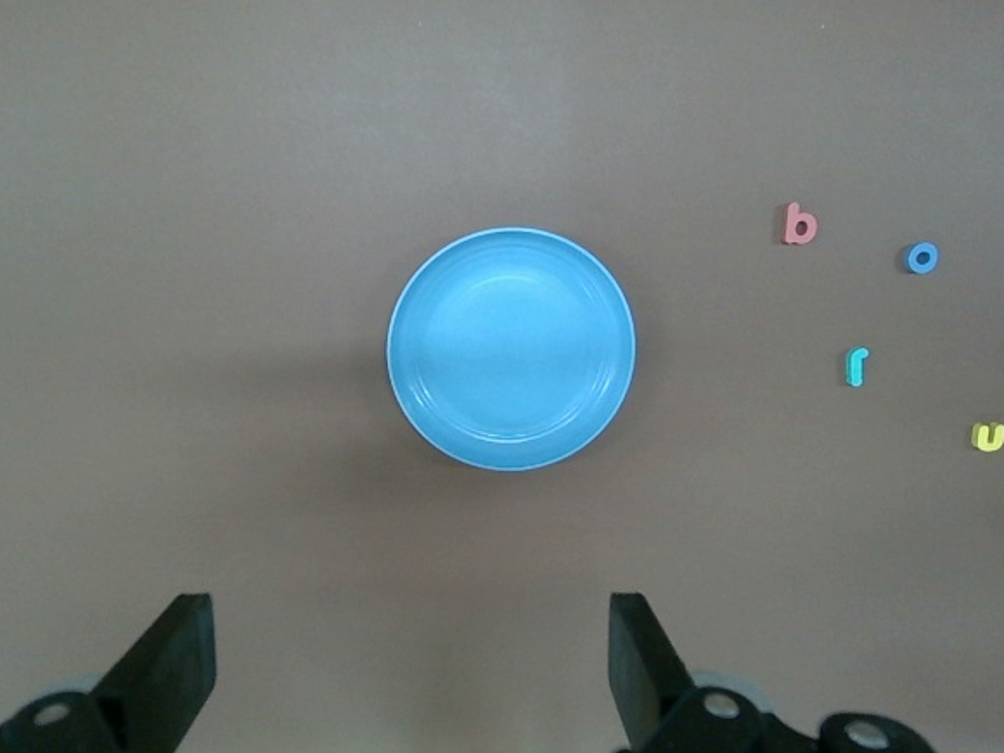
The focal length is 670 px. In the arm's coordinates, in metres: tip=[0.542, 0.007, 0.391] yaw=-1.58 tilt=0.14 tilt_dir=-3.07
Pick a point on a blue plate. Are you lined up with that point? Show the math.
Blue plate: pixel (509, 347)
Going straight down, the gripper lands at: (436, 320)
Offset right in the picture: about 0.059 m
Offset up in the picture: about -0.023 m
Picture right, in the arm's axes = (cos(yaw), sin(yaw)) = (cos(-1.58), sin(-1.58)) = (-0.009, -1.000)
Picture up, in the arm's axes = (-sin(yaw), cos(yaw)) = (1.000, -0.009)
Move = offset right * picture right + offset up * picture up = 0.059 * (-0.009, -1.000) + (-0.023) * (1.000, -0.009) = (-0.024, -0.059) m
New position = tip + move = (0.542, 0.007) + (-0.024, -0.059) = (0.518, -0.052) m
Length of the move = sqrt((-0.024)^2 + (-0.059)^2) = 0.064 m
Lined up (within 0.02 m)? 0.064 >= 0.02, so no
